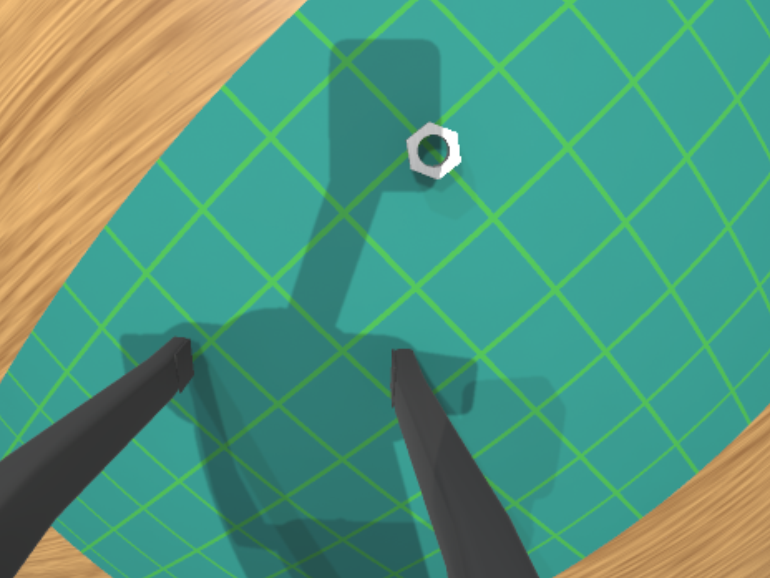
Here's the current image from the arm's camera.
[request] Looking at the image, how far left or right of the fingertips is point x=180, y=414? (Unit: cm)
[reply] left 5.0 cm
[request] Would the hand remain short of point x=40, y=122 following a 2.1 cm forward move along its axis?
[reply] no
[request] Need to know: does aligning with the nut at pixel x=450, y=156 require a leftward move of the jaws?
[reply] no
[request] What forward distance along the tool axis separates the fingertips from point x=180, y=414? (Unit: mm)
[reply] 6 mm
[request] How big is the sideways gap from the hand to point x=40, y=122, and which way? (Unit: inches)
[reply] left 4.2 in
